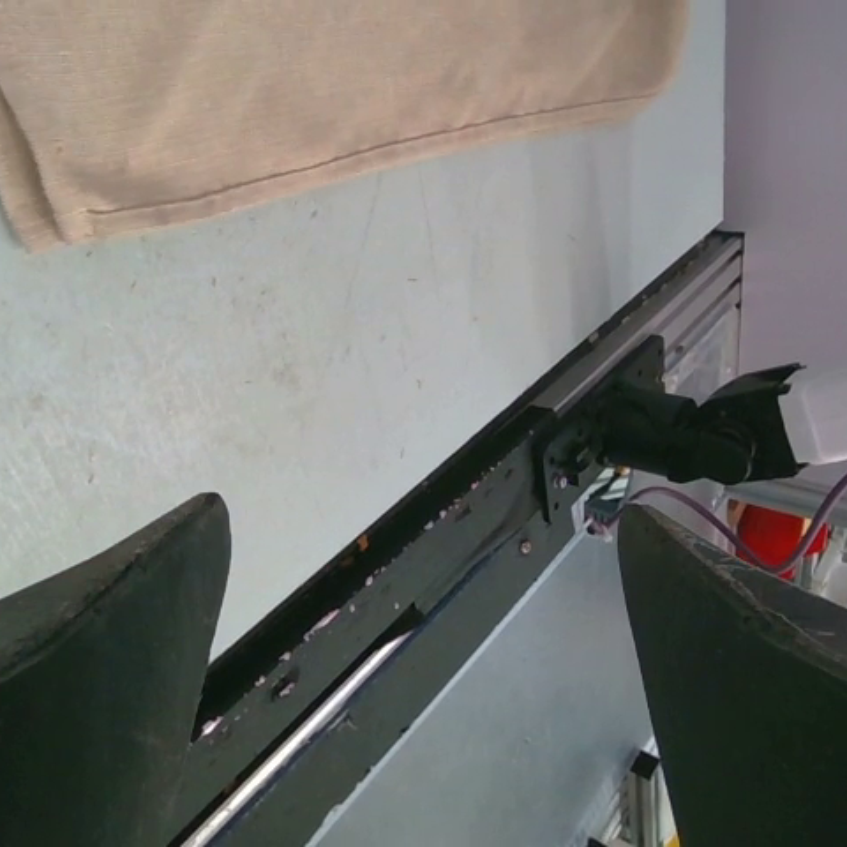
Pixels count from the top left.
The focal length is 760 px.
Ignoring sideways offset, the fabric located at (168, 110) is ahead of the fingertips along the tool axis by 7.2 inches.
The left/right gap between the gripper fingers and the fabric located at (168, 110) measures 3.7 inches left.
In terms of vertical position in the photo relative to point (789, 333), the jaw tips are further down.
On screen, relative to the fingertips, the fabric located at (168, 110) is higher.
